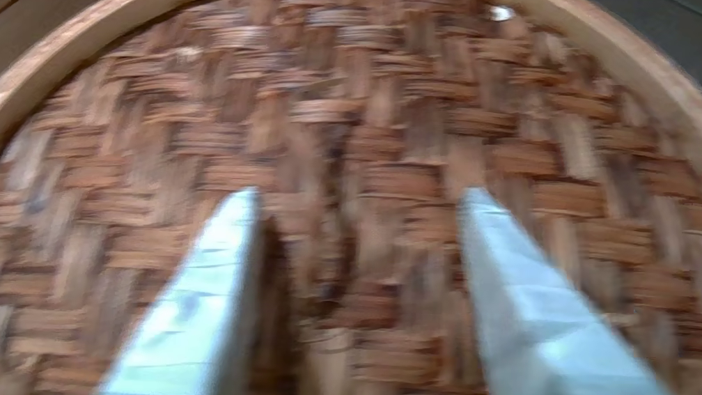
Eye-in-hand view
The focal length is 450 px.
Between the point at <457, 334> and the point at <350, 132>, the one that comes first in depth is the point at <457, 334>.
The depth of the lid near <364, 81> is 16.2 centimeters.
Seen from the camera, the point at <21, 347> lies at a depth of 12.8 centimeters.
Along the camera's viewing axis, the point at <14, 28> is 22.0 centimeters out.
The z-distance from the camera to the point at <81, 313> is 13.1 centimeters.
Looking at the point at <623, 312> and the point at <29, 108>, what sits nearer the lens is the point at <623, 312>.
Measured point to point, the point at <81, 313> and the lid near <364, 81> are 12.0 centimeters apart.
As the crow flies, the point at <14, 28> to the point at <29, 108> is 9.5 centimeters.
